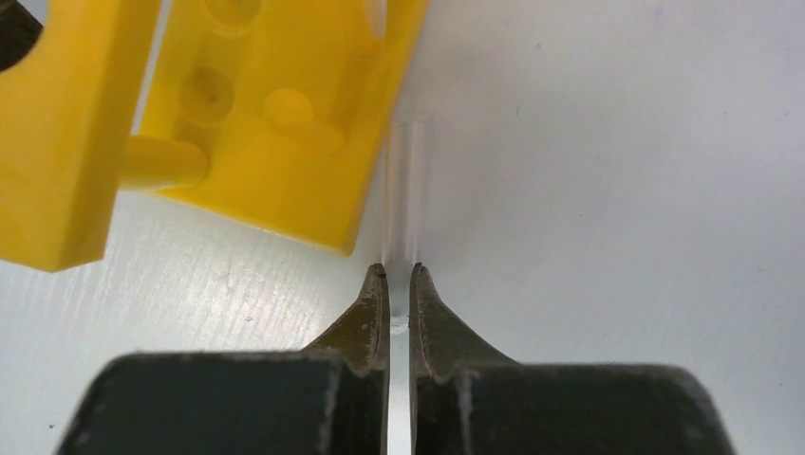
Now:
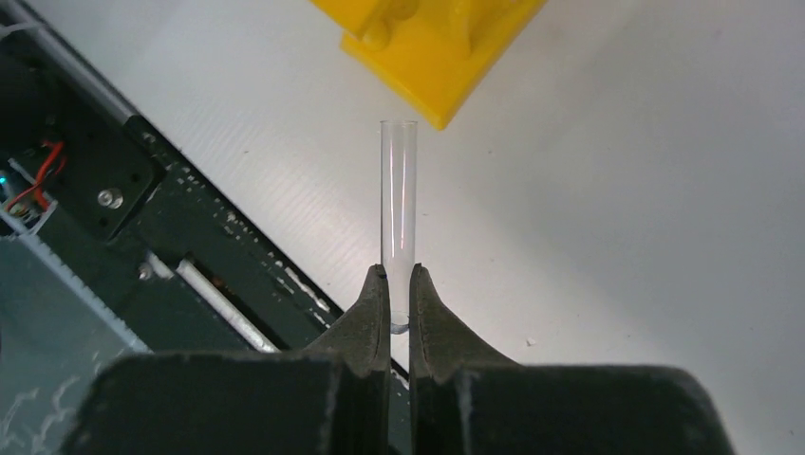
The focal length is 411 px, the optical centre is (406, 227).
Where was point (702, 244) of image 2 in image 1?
[744, 286]
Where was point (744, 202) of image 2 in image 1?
[774, 214]
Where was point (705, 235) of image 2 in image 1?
[744, 274]
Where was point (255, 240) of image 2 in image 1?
out of view
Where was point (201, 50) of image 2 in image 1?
out of view
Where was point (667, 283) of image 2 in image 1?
[722, 352]
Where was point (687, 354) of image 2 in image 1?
[781, 428]
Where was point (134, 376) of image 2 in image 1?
on the gripper
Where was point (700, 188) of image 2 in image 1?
[715, 218]
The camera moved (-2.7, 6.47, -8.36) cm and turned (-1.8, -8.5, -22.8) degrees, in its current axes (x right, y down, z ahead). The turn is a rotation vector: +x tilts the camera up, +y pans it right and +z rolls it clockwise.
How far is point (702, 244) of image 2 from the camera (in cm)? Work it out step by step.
Match in image 1: (744, 286)
Lens distortion: small
With the camera's turn undone = (744, 286) rotated by (1.8, 8.5, 22.8) degrees = (799, 436)
Shift in y = 436 - 244 = 192 px
Pixels from centre = 436 - 227 = 209 px
Depth = (focal length * move down - pixels from centre * move ahead) / shift = (411 * 6.47 - 209 * (-8.36)) / 192 = (2659.17 - (-1747.24)) / 192 = 4406.41 / 192 = 23.0 cm
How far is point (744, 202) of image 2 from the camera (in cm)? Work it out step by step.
Match in image 1: (774, 214)
Lens distortion: small
With the camera's turn undone = (774, 214) rotated by (1.8, 8.5, 22.8) degrees = (872, 378)
Shift in y = 378 - 202 = 176 px
Pixels from centre = 378 - 227 = 151 px
Depth = (focal length * move down - pixels from centre * move ahead) / shift = (411 * 6.47 - 151 * (-8.36)) / 176 = (2659.17 - (-1262.36)) / 176 = 3921.53 / 176 = 22.3 cm
